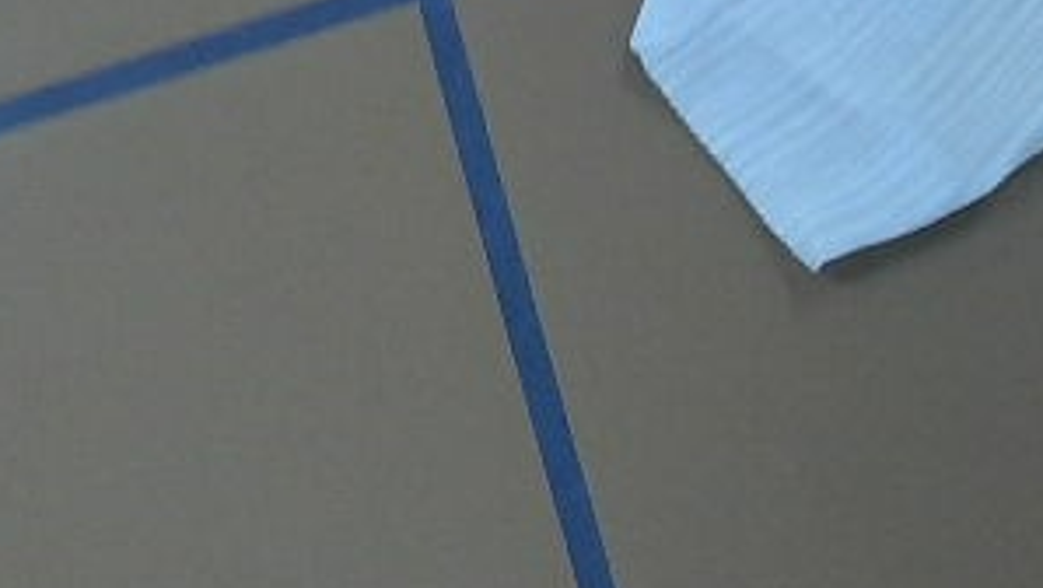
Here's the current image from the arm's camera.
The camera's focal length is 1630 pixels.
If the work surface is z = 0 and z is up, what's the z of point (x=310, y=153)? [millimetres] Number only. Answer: 0
